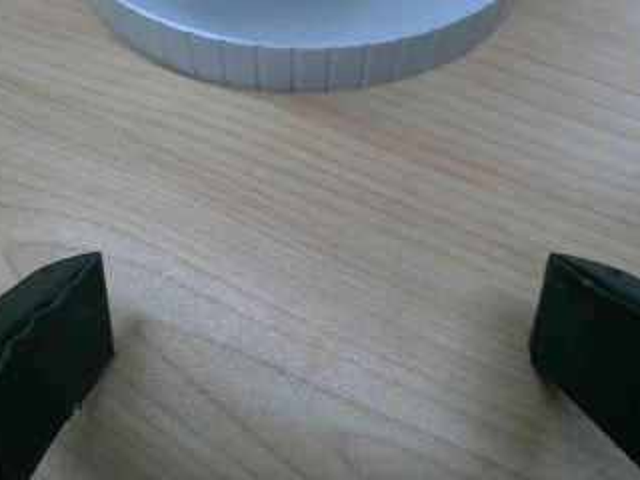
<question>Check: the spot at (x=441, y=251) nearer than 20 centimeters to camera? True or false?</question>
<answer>true</answer>
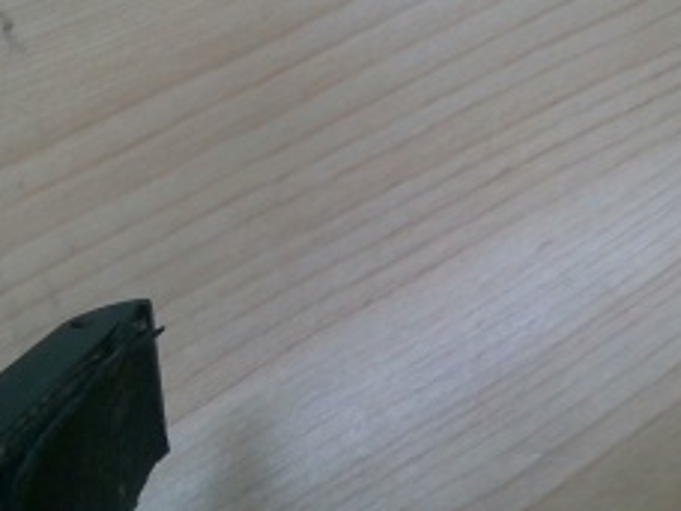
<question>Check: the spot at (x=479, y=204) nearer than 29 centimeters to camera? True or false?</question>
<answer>true</answer>
